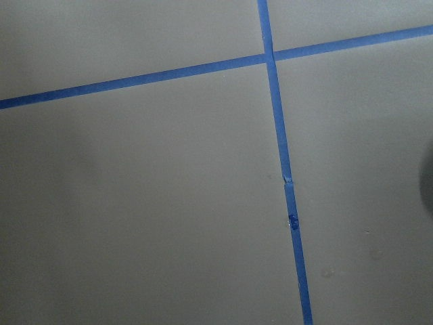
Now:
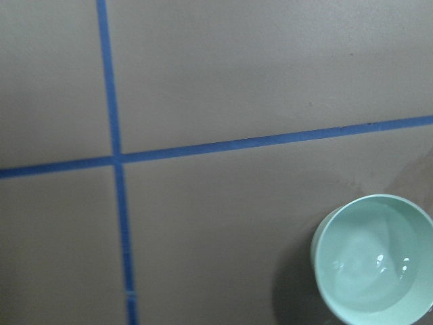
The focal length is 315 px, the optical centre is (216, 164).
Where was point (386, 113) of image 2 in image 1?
out of view
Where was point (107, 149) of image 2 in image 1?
[258, 48]
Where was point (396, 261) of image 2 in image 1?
out of view
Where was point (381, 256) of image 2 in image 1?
out of view
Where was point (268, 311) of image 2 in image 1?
[412, 197]
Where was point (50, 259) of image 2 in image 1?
[211, 151]
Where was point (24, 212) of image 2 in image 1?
[185, 110]
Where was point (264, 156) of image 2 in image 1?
[413, 48]
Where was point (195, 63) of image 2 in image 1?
out of view
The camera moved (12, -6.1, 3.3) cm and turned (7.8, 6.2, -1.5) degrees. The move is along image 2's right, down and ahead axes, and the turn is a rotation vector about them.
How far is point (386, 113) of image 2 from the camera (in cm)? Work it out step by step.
Match in image 1: out of view, so can't triangulate
Depth ≈ 33.5 cm
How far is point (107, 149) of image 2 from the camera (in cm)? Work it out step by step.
Match in image 1: (258, 48)
Lens distortion: small
Without the rotation = (258, 48) rotated by (-7.8, -6.2, 1.5) degrees = (225, 96)
Shift in x = 225 − 107 = 118 px
Pixels from centre = 225 − 216 = 9 px
Depth = (focal length × move right − pixels from centre × move ahead) / shift = (315 × 12 − 9 × 3.3) / 118 = (3780 − 29.7) / 118 = 3750.3 / 118 = 31.8 cm
